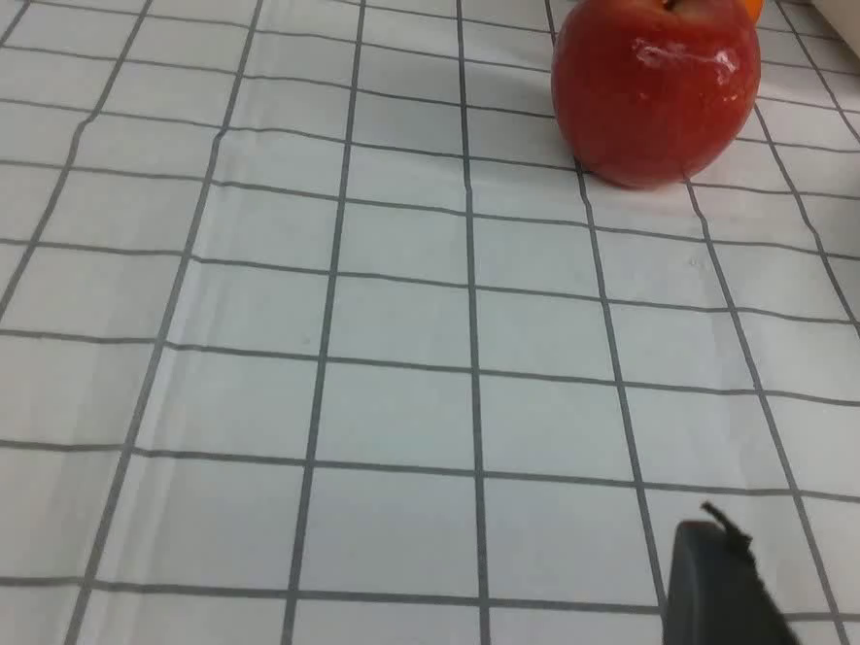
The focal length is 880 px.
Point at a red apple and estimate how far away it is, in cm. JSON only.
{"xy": [657, 56], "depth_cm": 29.5}
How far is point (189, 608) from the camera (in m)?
0.19
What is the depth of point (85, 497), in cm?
20.7
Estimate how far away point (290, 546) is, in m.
0.21
